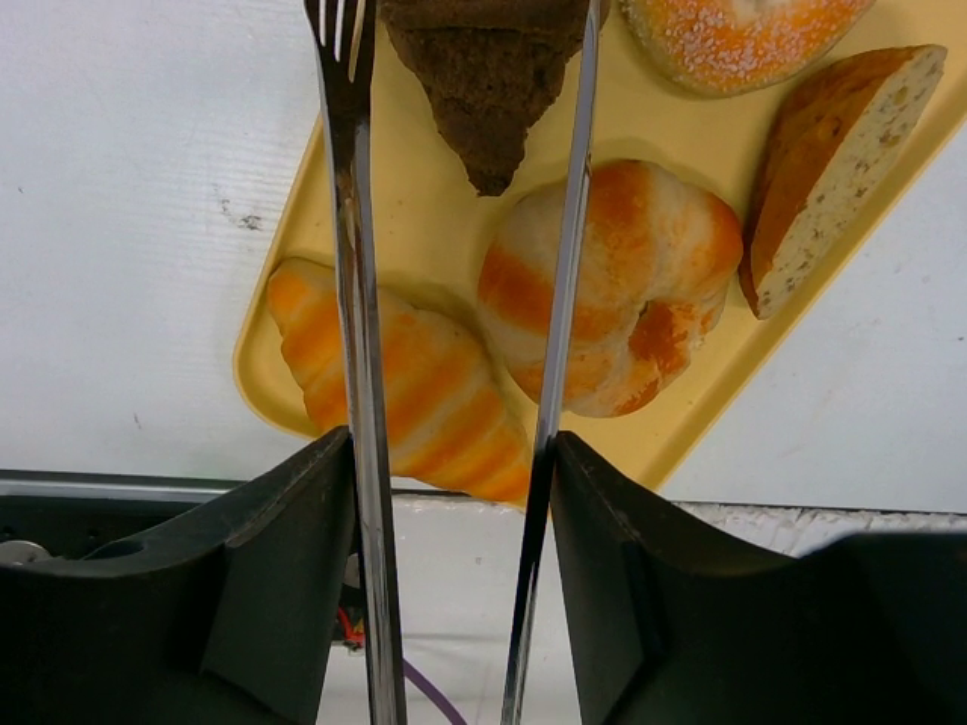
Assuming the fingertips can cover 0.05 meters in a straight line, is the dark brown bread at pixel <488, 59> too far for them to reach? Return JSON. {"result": true}
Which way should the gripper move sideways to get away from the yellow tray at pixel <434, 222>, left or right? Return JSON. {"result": "right"}
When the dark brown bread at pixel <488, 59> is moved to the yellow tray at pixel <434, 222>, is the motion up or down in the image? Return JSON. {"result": "down"}
